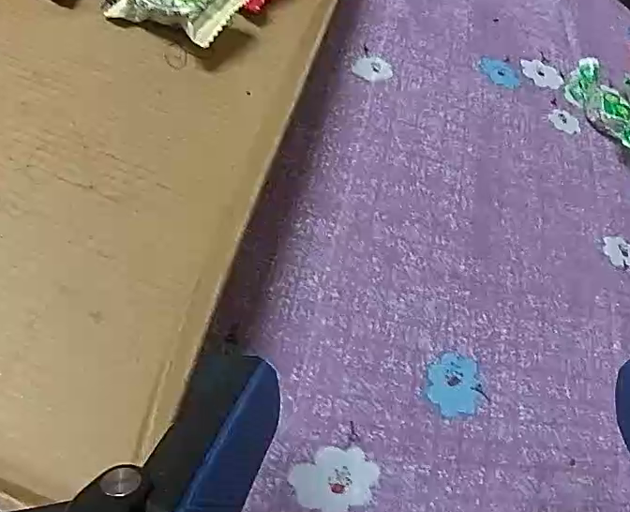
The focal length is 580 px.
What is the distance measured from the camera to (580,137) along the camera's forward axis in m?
0.266

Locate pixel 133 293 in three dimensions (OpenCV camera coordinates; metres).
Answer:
(-0.056, 0.012, 0.170)

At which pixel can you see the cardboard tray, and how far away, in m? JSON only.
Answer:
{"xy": [178, 143], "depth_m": 0.201}

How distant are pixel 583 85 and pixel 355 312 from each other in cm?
19.4

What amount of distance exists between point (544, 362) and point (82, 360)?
0.154 meters

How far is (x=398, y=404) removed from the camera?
176mm

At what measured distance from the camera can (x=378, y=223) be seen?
0.209m

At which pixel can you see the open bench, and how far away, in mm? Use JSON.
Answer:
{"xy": [474, 252], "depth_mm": 213}

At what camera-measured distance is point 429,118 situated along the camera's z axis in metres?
0.244

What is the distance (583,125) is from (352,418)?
20.1cm

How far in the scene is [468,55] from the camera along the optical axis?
275 millimetres

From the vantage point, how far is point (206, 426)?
0.304 feet

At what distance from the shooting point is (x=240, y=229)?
0.150 metres

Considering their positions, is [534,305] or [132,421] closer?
[132,421]

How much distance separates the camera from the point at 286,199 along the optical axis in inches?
8.07

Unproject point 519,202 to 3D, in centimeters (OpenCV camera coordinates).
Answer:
(8.6, -2.3, 23.2)

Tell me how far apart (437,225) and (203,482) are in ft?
0.506

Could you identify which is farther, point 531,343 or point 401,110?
point 401,110
